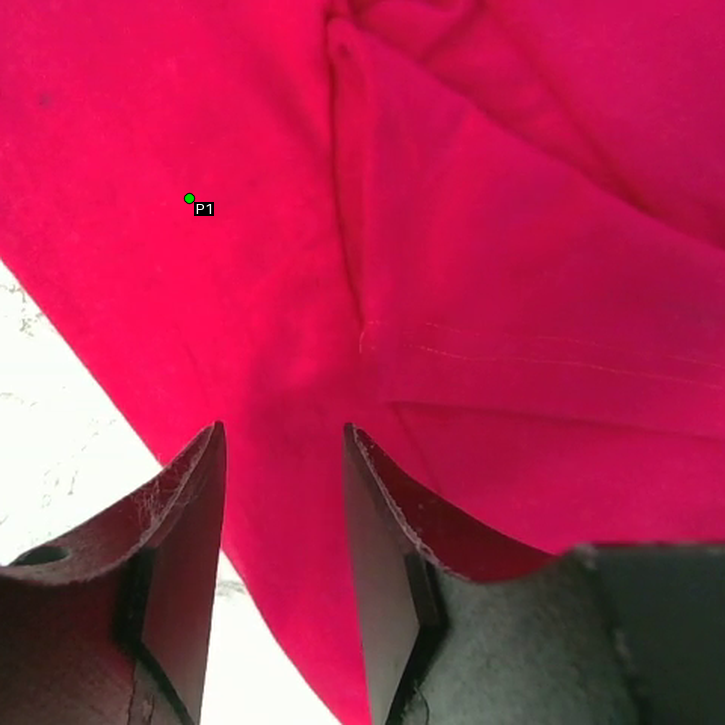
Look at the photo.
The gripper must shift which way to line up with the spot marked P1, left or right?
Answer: left
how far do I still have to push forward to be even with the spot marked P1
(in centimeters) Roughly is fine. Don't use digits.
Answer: six centimetres
